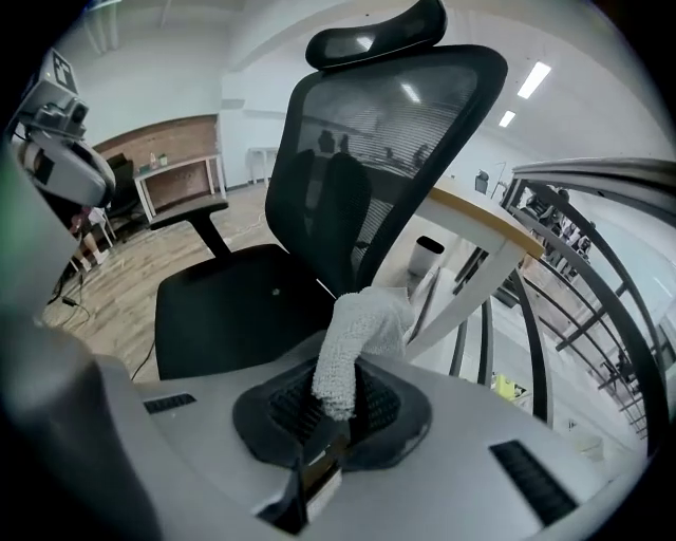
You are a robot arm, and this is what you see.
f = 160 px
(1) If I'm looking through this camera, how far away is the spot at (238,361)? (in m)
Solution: about 0.27 meters
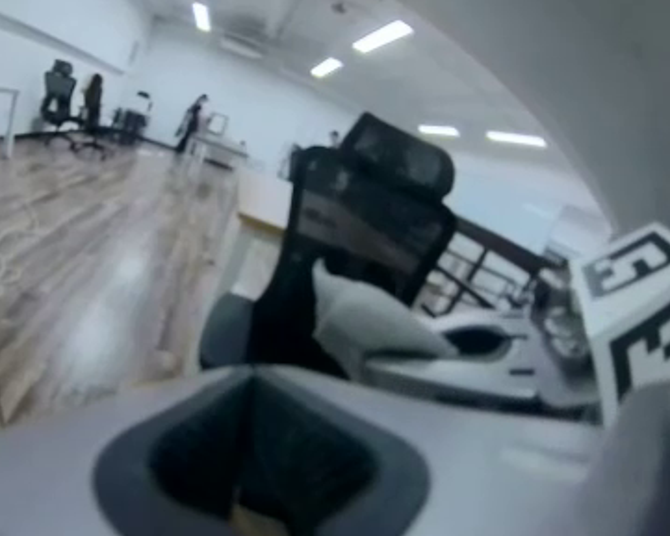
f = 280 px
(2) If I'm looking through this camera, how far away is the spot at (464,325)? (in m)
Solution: about 0.20 meters
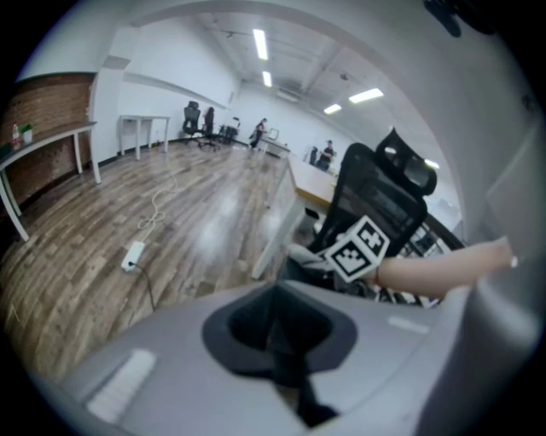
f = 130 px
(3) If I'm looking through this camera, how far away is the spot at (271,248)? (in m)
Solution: about 0.68 meters
